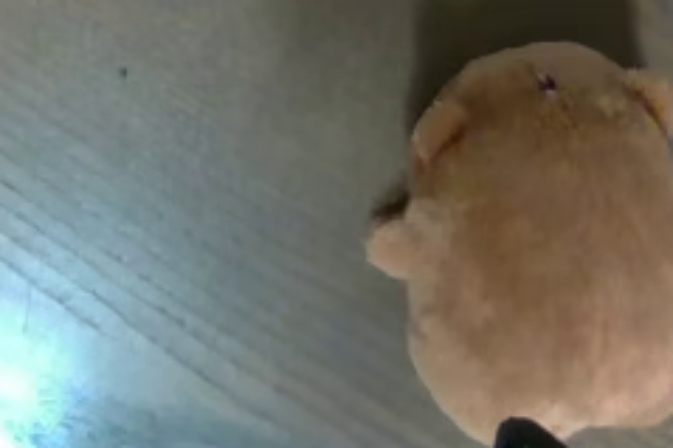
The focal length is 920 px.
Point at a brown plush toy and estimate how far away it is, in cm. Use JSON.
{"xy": [539, 243], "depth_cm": 22.0}
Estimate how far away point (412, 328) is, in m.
0.26
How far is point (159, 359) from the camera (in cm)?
30.0
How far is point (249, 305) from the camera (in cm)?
30.0
